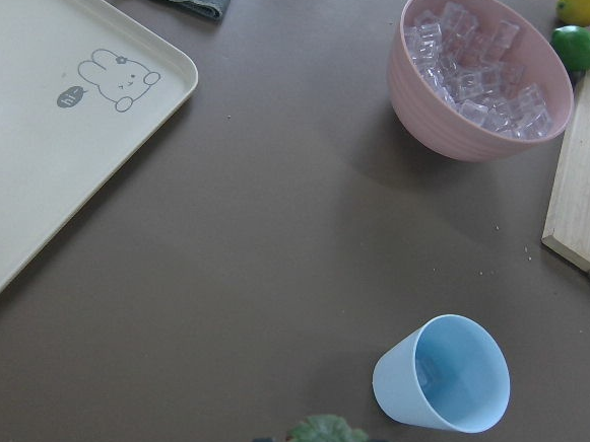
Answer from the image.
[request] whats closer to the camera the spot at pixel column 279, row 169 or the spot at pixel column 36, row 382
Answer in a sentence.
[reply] The spot at pixel column 36, row 382 is closer.
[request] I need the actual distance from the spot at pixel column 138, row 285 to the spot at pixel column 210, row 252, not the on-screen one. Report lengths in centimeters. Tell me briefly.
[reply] About 6.3 centimeters, straight-line.
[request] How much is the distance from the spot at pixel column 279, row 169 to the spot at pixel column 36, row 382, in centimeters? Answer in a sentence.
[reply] They're about 26.2 centimeters apart.
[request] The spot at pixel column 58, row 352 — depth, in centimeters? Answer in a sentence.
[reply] It's about 32.7 centimeters away.
